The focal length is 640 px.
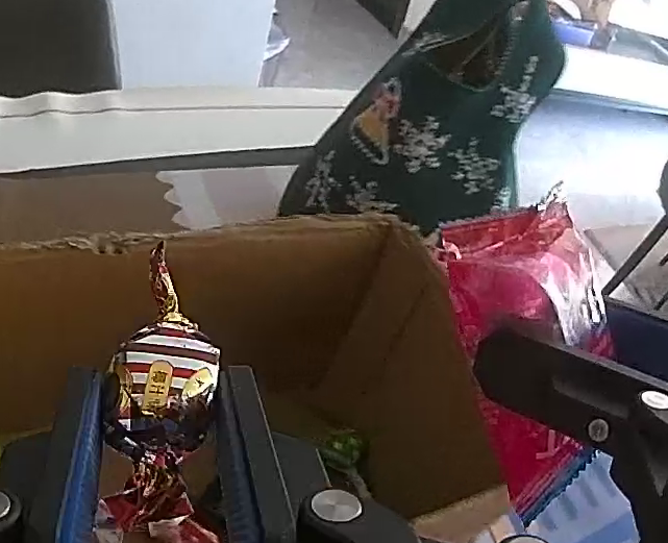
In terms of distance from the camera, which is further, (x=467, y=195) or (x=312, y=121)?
(x=312, y=121)

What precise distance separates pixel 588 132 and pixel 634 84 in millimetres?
378

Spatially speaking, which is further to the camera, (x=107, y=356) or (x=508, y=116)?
(x=508, y=116)

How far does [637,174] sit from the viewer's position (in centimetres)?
254.2

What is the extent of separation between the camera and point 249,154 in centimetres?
58.5

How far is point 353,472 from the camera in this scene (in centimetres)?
35.6

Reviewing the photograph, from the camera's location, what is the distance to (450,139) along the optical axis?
40.1cm

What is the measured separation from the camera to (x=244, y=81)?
1553 millimetres

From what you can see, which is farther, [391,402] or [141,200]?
[141,200]

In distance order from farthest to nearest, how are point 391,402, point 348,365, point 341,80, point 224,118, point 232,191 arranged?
point 341,80
point 224,118
point 232,191
point 348,365
point 391,402

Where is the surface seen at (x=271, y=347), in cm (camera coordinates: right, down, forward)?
(-3.3, 4.1, 34.4)

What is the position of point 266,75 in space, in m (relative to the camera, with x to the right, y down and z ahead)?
(-0.233, -0.720, 2.284)

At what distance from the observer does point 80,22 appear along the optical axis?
57.7cm

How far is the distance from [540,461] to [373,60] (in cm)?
264.5

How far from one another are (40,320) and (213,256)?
0.081m

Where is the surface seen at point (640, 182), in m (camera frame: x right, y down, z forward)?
(1.326, -0.336, 2.491)

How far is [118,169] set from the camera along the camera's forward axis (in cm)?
51.7

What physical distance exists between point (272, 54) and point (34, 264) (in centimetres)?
229.0

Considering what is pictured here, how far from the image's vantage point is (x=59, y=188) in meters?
0.480

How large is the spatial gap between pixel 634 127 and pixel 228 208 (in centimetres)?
297.1

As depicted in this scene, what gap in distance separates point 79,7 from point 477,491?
567 millimetres

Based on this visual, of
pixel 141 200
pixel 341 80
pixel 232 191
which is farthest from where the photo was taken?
pixel 341 80

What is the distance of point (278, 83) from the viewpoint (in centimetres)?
226.5
